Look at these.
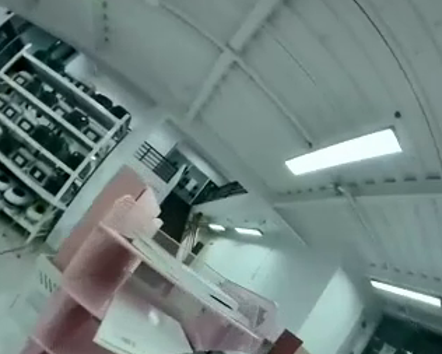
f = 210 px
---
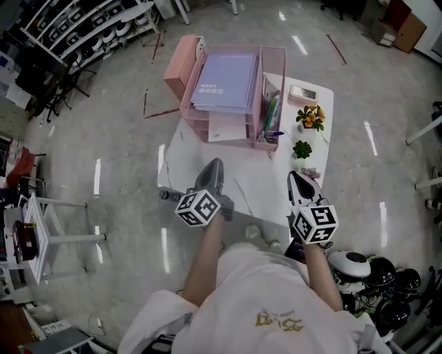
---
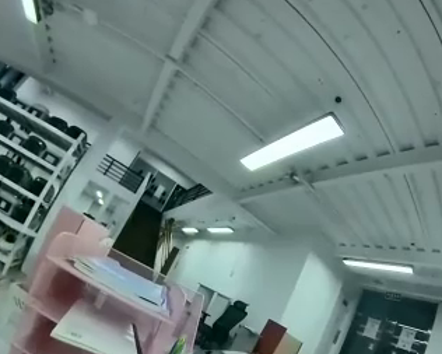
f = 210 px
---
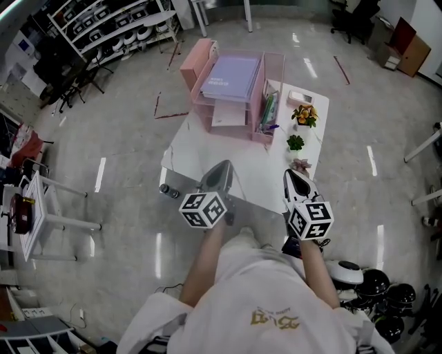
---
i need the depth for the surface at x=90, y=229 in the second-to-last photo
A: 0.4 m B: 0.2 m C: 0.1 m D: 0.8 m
A
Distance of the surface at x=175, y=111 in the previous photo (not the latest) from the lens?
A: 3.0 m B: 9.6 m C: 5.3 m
A
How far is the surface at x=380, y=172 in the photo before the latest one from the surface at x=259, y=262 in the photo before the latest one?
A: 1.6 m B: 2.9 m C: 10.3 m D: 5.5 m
B
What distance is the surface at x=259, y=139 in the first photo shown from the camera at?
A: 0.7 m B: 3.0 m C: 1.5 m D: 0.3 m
B
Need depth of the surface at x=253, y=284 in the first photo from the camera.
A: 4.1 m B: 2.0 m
A
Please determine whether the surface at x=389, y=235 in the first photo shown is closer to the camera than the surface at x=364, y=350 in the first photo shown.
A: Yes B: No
A
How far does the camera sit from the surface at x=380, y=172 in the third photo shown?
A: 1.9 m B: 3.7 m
A
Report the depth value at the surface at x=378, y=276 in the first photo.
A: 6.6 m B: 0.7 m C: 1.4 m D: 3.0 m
D
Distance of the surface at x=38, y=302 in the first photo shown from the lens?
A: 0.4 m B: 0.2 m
B
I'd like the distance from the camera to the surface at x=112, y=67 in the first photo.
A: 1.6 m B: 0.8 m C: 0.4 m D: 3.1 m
D
